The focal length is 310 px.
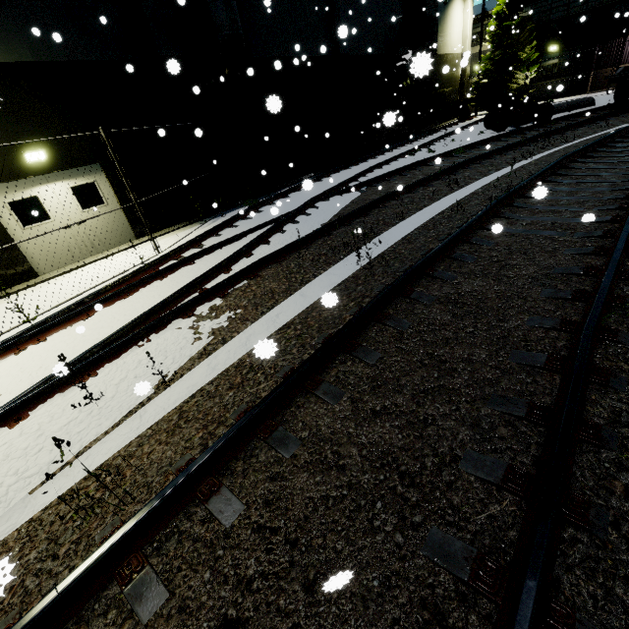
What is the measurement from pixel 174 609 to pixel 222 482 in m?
0.77

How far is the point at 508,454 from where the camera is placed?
2.27 m

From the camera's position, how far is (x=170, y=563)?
2.08 m

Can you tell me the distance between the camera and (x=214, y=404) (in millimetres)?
3336

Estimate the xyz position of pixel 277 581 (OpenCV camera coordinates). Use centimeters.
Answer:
(-22, 161, 190)

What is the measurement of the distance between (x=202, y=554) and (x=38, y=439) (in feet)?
8.12

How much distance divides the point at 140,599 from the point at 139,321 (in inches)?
146

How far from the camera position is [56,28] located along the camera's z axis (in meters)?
8.43

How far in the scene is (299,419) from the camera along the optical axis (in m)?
2.90

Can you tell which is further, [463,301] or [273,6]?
[273,6]

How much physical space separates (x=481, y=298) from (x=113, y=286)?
22.1 ft

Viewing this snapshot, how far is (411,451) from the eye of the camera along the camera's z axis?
2.44m

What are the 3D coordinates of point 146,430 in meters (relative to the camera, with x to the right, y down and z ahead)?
(-1.75, 1.22, 3.29)

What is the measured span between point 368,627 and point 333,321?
2956 millimetres

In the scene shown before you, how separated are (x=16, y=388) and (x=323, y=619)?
4740 millimetres

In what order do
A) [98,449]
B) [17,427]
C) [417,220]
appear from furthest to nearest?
[417,220]
[17,427]
[98,449]

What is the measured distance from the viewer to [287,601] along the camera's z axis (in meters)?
1.81

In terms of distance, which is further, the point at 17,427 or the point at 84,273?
the point at 84,273

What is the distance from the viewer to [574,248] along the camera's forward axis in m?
4.62

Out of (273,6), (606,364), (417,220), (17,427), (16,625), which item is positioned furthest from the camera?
(273,6)

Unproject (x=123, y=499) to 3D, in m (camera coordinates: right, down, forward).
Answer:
(-1.55, 1.50, 2.55)

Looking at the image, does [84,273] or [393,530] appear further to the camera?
[84,273]

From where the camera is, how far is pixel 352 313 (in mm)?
4199
